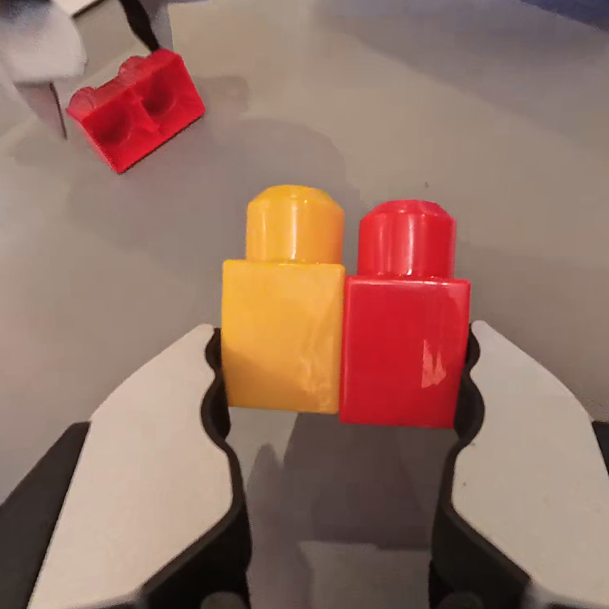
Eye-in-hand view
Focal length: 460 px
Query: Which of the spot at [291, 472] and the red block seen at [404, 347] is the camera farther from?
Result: the spot at [291, 472]
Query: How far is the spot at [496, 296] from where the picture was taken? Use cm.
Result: roughly 19 cm
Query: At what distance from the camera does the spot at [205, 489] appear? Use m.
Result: roughly 0.07 m
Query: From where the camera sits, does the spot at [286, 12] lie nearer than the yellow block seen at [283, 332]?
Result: no
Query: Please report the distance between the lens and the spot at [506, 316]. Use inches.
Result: roughly 7 in
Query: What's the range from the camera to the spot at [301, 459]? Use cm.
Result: roughly 17 cm
